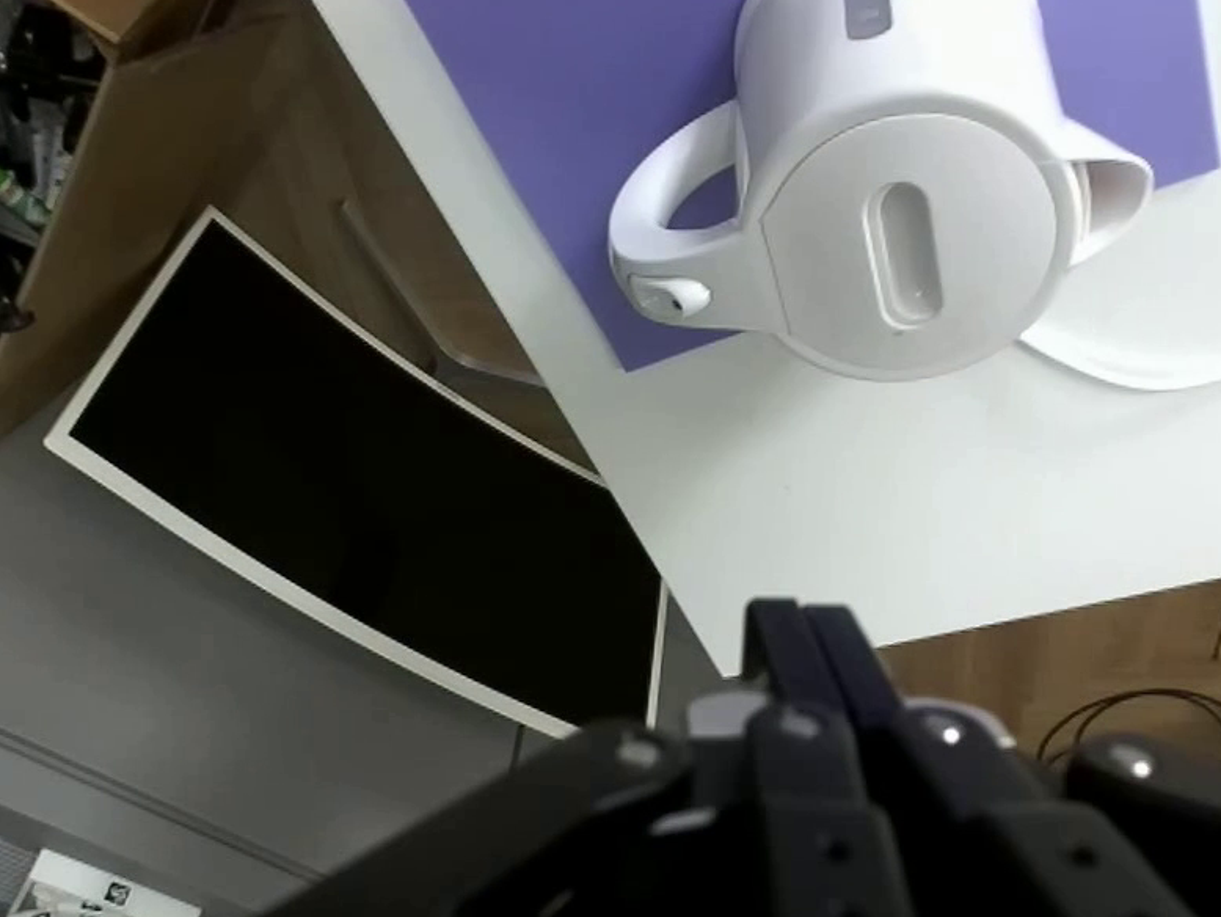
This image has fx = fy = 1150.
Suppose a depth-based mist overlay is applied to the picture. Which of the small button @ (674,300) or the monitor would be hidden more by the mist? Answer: the monitor
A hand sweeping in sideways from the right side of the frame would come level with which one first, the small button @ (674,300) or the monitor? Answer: the small button
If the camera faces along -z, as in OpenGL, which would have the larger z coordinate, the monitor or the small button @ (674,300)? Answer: the small button
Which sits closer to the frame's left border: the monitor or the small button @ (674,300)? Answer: the monitor
